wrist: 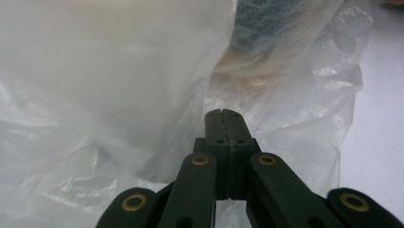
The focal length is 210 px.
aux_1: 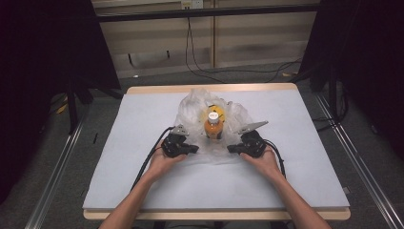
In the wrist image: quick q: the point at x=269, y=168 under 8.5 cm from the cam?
Yes.
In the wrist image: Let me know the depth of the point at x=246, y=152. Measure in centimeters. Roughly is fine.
8 cm, roughly.
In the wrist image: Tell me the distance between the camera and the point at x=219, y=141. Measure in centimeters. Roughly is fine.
Maybe 8 cm.
